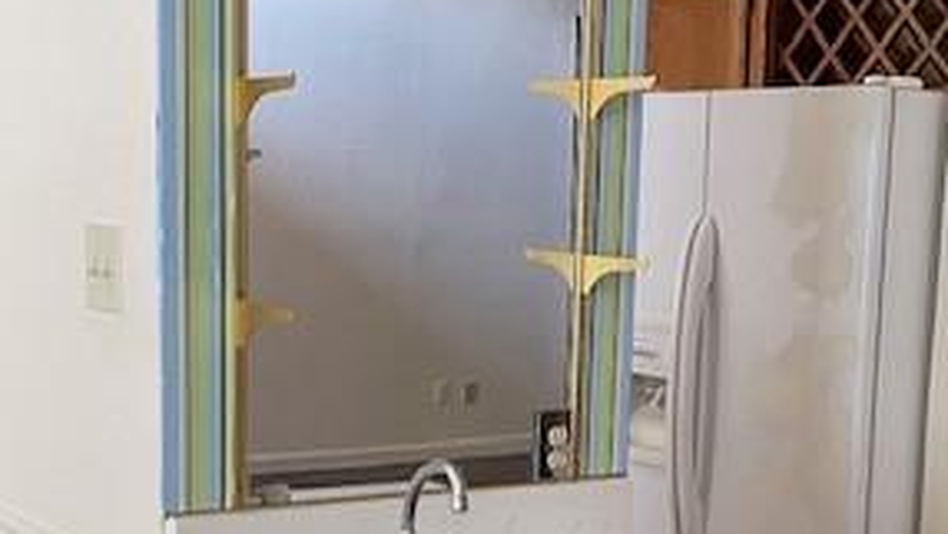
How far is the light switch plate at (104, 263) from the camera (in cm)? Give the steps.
Edge pixels: (104, 223), (104, 313)
Real span: about 13.0 cm
Span in pixels = 313 - 223 = 90 px
Focal length: about 1640 px
Depth = focal length * real span / span in pixels = 1640 * 13.0 / 90 = 236.9 cm
